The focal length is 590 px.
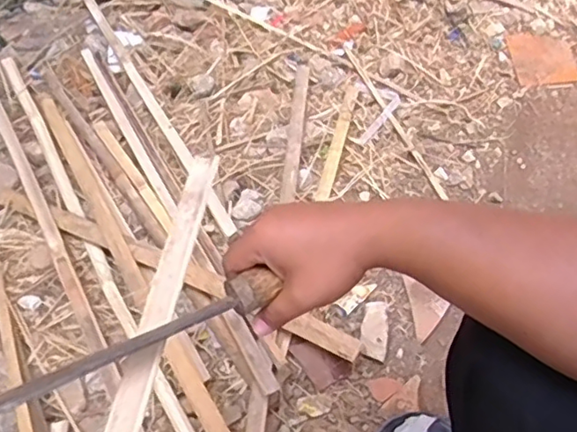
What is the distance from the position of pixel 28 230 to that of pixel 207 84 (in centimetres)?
42.5

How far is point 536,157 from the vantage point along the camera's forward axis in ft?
3.463

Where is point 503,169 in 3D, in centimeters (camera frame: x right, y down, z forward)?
(39.4, -8.3, 105.3)

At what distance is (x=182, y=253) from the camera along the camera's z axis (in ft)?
1.620

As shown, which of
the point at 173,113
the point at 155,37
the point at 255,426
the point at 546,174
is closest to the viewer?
the point at 255,426

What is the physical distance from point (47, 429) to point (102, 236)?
1.014 ft

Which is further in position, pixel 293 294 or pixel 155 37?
pixel 155 37

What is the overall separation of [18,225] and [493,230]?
2.957 ft

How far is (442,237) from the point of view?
39.4 centimetres

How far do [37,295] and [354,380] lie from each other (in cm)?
52.2

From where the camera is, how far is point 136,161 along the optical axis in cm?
110.9

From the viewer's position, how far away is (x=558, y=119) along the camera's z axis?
111.0 cm

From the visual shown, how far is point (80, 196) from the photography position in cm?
107.3

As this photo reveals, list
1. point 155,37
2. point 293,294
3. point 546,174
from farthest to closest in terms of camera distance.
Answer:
1. point 155,37
2. point 546,174
3. point 293,294

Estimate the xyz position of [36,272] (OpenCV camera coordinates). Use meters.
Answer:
(-0.407, 0.095, 1.009)

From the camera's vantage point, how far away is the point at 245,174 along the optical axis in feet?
3.488

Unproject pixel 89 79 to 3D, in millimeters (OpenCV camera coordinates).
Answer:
(-399, -274, 1268)

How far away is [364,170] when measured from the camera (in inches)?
41.39

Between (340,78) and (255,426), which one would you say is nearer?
(255,426)

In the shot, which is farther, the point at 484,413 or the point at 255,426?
the point at 255,426

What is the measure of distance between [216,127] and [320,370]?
512 millimetres

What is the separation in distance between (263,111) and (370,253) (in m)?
0.775

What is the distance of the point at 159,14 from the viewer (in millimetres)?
1338
